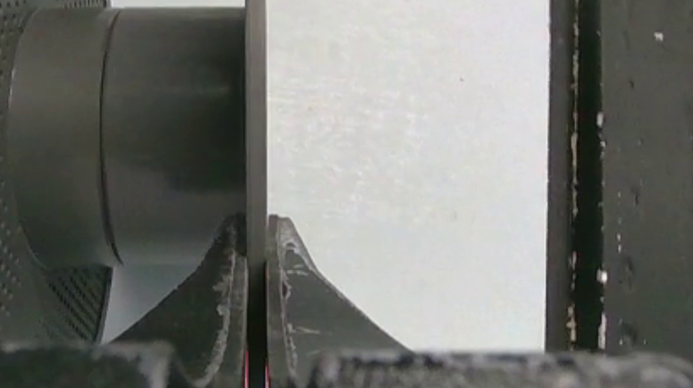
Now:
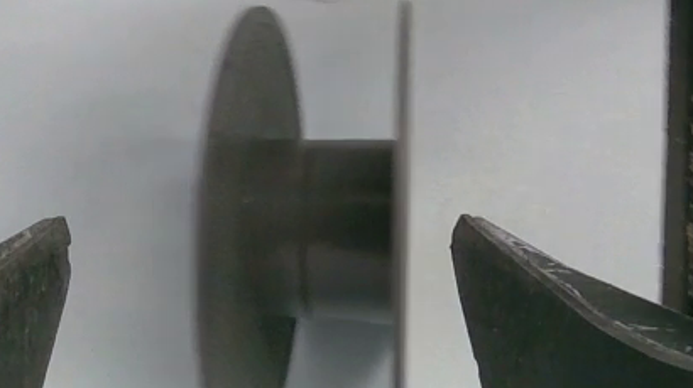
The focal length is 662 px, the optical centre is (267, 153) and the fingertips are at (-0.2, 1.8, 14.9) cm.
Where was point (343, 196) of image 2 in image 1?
[166, 85]
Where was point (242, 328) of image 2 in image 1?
[16, 286]
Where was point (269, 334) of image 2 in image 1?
[69, 293]
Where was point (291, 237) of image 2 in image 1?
[86, 150]
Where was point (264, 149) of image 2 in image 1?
[42, 15]
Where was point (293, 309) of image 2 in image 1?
[101, 254]
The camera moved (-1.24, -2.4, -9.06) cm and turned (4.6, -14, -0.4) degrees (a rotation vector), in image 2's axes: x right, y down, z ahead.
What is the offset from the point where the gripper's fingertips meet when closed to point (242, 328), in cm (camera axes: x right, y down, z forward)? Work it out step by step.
In image 1: (16, 286)
Lens distortion: small
With the camera's turn undone = (16, 286) rotated by (-4.6, 14, 0.4) degrees = (185, 332)
Parallax in x = 185 − 242 = -57 px
Pixels from centre = 185 − 267 = -82 px
Depth = (focal length × move right − pixels from centre × move ahead) ÷ parallax = (662 × (-1.24) − (-82) × (-9.06)) ÷ (-57) = (-820.88 − 742.92) ÷ (-57) = -1563.8 ÷ (-57) = 27.4 cm
Right of the camera = (x − centre x) × depth ÷ focal length = (242 − 267) × 27.4 ÷ 662 = -1.0 cm
Down from the camera = (y − centre y) × depth ÷ focal length = (328 − 153) × 27.4 ÷ 662 = 7.2 cm
Offset = (right, down, depth) − fingertips = (-1.0, 7.2, 27.4) − (-0.2, 1.8, 14.9) = (-0.8, 5.4, 12.5) cm
Between the fingers? no
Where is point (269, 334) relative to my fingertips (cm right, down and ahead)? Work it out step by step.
In image 1: (69, 293)
Lens distortion: small
With the camera's turn undone = (69, 293) rotated by (-4.6, 14, 0.4) degrees = (233, 342)
Parallax in x = 233 − 269 = -36 px
Pixels from centre = 233 − 267 = -34 px
Depth = (focal length × move right − pixels from centre × move ahead) ÷ parallax = (662 × (-1.24) − (-34) × (-9.06)) ÷ (-36) = (-820.88 − 308.04) ÷ (-36) = -1128.92 ÷ (-36) = 31.4 cm
Right of the camera = (x − centre x) × depth ÷ focal length = (269 − 267) × 31.4 ÷ 662 = 0.1 cm
Down from the camera = (y − centre y) × depth ÷ focal length = (334 − 153) × 31.4 ÷ 662 = 8.6 cm
Offset = (right, down, depth) − fingertips = (0.1, 8.6, 31.4) − (-0.2, 1.8, 14.9) = (0.3, 6.8, 16.5) cm
Between the fingers? no
